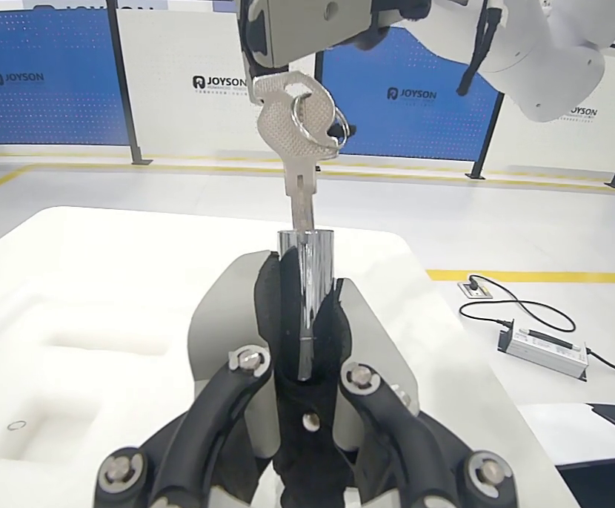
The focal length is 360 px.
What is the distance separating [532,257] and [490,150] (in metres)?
1.624

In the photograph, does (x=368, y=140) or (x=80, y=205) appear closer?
(x=80, y=205)

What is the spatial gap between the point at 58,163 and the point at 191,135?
3.687 ft

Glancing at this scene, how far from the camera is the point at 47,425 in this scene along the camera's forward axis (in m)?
0.215

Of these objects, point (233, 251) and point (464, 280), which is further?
point (464, 280)

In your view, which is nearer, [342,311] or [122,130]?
[342,311]

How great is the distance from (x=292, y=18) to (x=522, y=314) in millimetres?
1631

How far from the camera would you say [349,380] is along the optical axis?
0.273 ft

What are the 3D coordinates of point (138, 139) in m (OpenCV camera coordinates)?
(-1.335, -0.909, 2.857)

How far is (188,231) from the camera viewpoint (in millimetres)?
547

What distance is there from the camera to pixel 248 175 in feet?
9.321

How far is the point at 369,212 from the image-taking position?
7.663 ft

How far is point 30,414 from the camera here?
8.55 inches

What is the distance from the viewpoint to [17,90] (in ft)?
8.474

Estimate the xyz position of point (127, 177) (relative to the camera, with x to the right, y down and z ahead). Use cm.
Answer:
(-133.0, -56.5, 265.1)

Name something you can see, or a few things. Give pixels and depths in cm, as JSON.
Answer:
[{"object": "key", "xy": [298, 133], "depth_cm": 11.7}, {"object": "lock", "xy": [313, 282], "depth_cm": 11.2}, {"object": "keyhole", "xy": [301, 231], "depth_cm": 11.9}]

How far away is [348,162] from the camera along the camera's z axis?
10.322 ft

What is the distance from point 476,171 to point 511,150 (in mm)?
371
